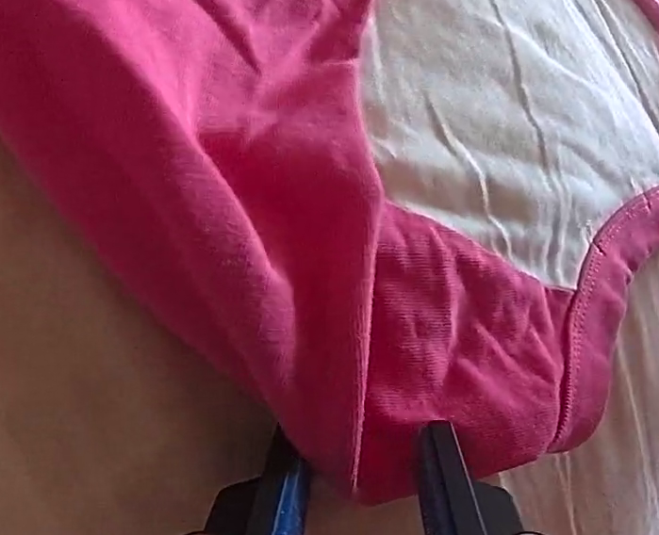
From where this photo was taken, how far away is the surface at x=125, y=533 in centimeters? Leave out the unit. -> 10.4
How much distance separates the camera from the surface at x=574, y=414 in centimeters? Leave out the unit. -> 16.6
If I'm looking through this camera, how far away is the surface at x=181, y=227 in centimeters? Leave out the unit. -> 10.1
